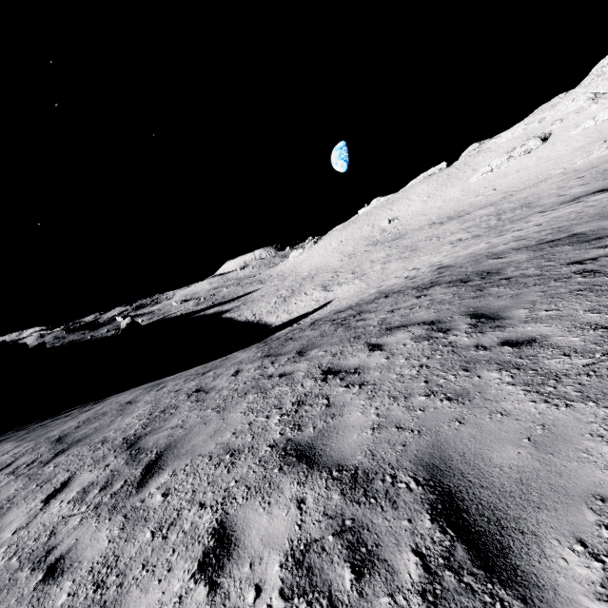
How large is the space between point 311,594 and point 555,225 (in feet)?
53.5

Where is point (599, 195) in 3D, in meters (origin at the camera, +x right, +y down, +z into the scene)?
(17.34, -6.35, 17.89)

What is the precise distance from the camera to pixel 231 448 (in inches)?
160

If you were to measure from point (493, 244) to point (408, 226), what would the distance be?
48.2 meters

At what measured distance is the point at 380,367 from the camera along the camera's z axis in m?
4.82

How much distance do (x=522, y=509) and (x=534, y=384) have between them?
1.56 metres

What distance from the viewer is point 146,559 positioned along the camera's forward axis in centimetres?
272

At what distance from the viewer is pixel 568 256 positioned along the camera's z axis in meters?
7.19

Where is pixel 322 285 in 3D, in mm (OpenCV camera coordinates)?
(2935, -2922, 49731)

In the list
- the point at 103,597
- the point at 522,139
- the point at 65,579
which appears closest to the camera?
the point at 103,597

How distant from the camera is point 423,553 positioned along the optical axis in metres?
1.91

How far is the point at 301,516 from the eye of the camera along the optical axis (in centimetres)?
253

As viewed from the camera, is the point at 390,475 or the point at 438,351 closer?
the point at 390,475

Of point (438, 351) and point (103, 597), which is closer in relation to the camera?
point (103, 597)

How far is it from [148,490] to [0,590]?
4.83 ft

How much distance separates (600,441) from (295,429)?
293 centimetres

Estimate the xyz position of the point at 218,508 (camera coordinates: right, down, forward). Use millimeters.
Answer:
(-847, 2024, 3004)

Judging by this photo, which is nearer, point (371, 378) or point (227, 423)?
point (371, 378)

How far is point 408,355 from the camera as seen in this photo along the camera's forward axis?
489cm

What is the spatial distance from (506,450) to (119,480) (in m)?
4.89

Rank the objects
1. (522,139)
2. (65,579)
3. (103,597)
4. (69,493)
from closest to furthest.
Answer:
(103,597) < (65,579) < (69,493) < (522,139)

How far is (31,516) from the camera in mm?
4380

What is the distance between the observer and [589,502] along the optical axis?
184cm
